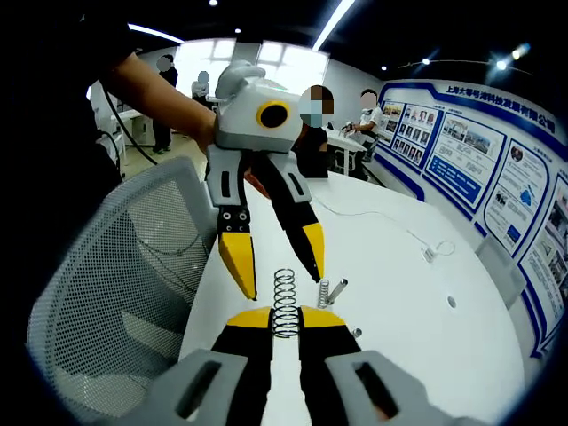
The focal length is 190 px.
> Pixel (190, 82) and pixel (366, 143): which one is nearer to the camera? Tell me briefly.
Of the two, pixel (190, 82) and pixel (366, 143), the one nearest the camera is pixel (366, 143).
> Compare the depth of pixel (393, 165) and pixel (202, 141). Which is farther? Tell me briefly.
Between pixel (393, 165) and pixel (202, 141), the object deeper in the scene is pixel (393, 165).
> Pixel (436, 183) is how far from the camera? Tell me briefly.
Pixel (436, 183) is at a depth of 201 cm.
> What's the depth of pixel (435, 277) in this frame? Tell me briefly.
Pixel (435, 277) appears at a camera distance of 39 cm.
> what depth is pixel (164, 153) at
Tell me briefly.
The estimated depth of pixel (164, 153) from the camera is 257 cm.
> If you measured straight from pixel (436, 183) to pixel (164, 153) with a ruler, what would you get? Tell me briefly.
The 3D distance between pixel (436, 183) and pixel (164, 153) comes to 432 cm.
